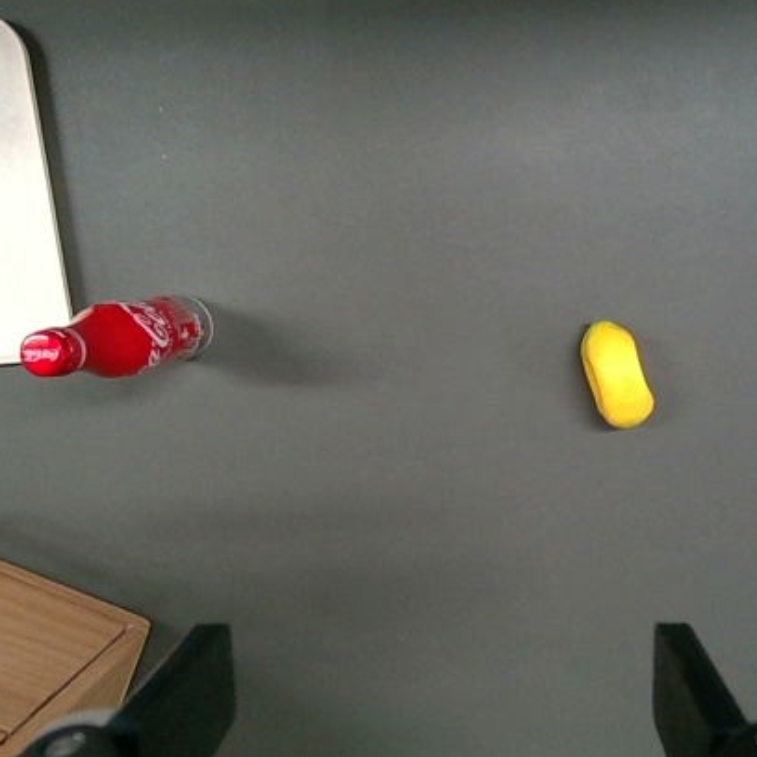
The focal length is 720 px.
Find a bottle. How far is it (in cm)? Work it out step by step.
Location: (114, 340)
Edge pixels: (112, 303), (120, 375)
Size in pixels = √((120 − 112)² + (375 − 303)²) = 72 px
Physical size ≈ 4.8 cm
Distance = focal length × physical size / size in pixels = 720 × 4.8 / 72 = 48.0 cm
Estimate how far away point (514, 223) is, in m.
0.569
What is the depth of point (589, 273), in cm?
57.6
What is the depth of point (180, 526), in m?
0.613
